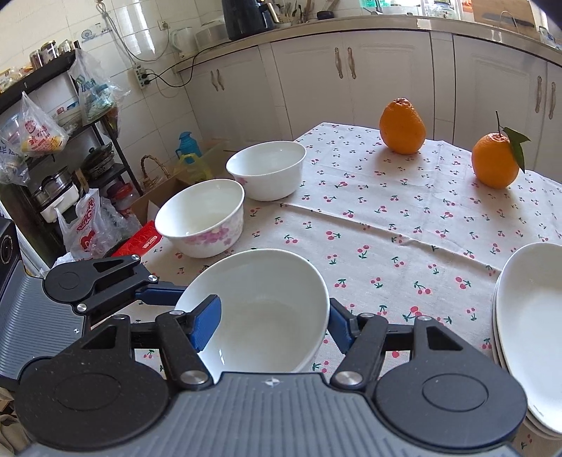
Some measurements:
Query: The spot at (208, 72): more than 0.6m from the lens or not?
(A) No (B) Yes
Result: B
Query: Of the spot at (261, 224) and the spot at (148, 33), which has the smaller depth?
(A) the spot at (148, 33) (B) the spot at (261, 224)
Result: B
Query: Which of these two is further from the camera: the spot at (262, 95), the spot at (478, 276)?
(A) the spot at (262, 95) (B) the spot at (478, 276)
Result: A
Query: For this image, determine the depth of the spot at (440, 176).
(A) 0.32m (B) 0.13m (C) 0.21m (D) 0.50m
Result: A
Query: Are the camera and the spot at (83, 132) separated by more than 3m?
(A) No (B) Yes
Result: A
